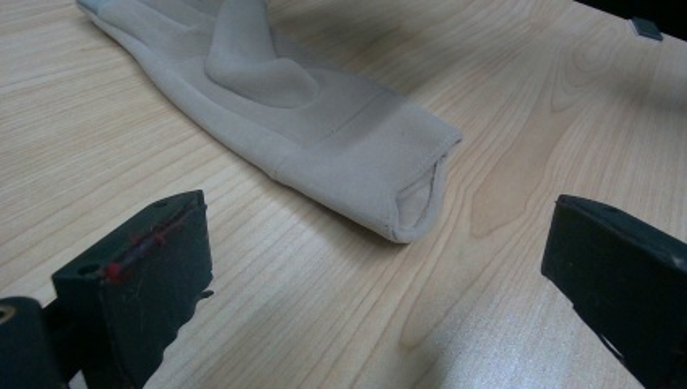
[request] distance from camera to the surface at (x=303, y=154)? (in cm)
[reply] Its depth is about 16.1 centimetres.
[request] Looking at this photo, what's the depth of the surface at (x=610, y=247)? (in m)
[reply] The depth is 0.071 metres.
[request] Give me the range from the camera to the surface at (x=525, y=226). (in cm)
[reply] Its depth is about 15.5 centimetres.
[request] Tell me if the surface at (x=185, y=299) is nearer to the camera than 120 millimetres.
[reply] yep
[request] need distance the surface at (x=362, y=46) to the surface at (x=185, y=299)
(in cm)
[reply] I'd say 21.5 centimetres.
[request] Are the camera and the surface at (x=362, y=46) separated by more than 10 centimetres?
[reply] yep
